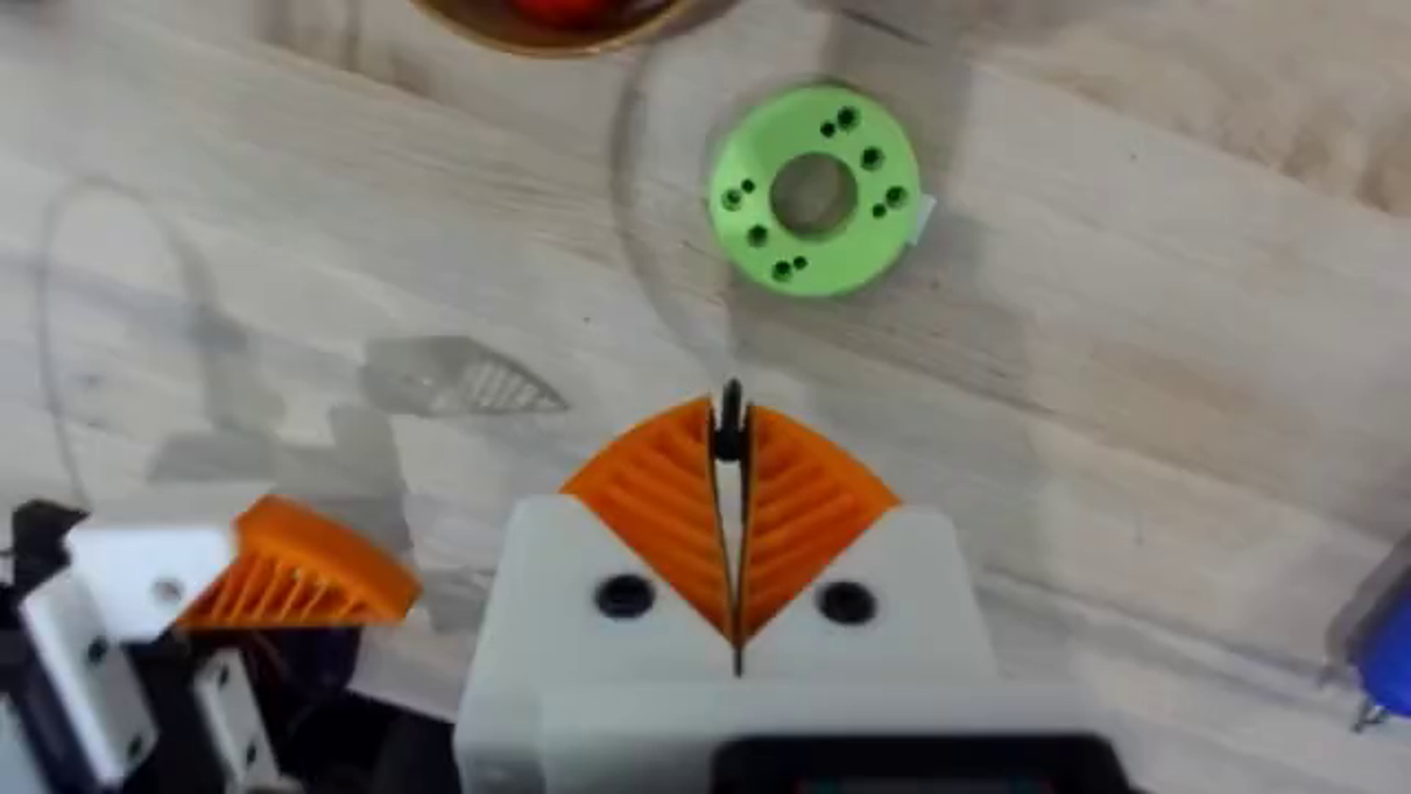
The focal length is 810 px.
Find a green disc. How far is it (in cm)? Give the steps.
Location: (821, 120)
Opposite edges: (740, 269), (891, 117)
Size in pixels = sqrt((891 - 740)^2 + (269 - 117)^2) = 214 px
Real size ≈ 8.8 cm
Distance from the camera = focal length * real size / size in pixels = 810 * 8.8 / 214 = 33.3 cm
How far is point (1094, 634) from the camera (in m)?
0.44
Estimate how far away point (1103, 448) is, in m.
0.40
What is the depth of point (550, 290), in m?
0.39
